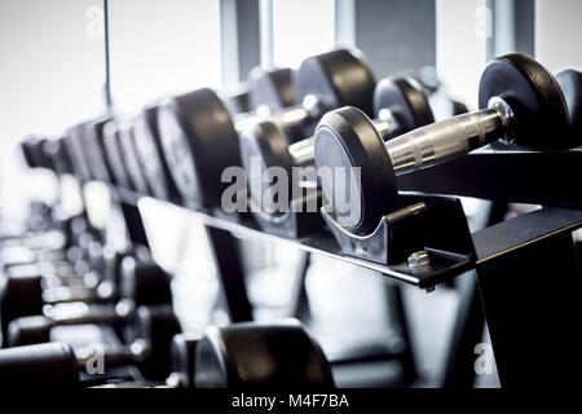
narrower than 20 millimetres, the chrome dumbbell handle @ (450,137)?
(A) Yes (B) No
(B)
